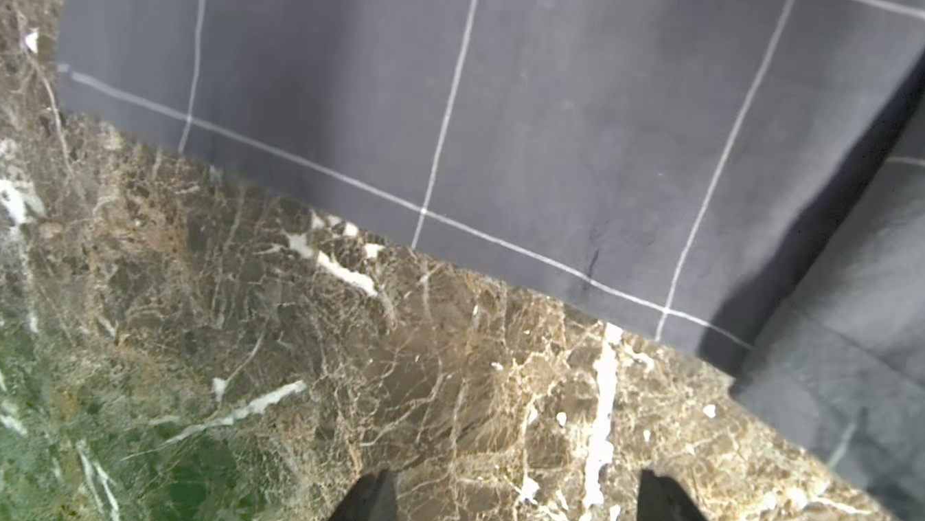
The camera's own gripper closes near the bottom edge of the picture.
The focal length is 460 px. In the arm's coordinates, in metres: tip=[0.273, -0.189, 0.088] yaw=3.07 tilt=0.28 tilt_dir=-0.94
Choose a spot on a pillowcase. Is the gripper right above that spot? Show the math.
Pillowcase: at (444, 48)
Where the gripper would land: (562, 333)
Error right in the picture ≈ -0.037 m
Error up in the picture ≈ 0.090 m
Picture right, in the arm's axes = (cos(yaw), sin(yaw)) = (cos(3.07), sin(3.07)) = (-0.997, 0.072)
Picture up, in the arm's axes = (-sin(yaw), cos(yaw)) = (-0.072, -0.997)
Move = error right × picture right + error up × picture up = -0.037 × (-0.997, 0.072) + 0.090 × (-0.072, -0.997) = (0.030, -0.092) m
Goal = tip + move = (0.273, -0.189) + (0.030, -0.092) = (0.303, -0.281) m
Distance to move = √(0.030² + (-0.092)²) = 0.097 m
Lined up (within 0.02 m)? 0.097 ≥ 0.02, so no
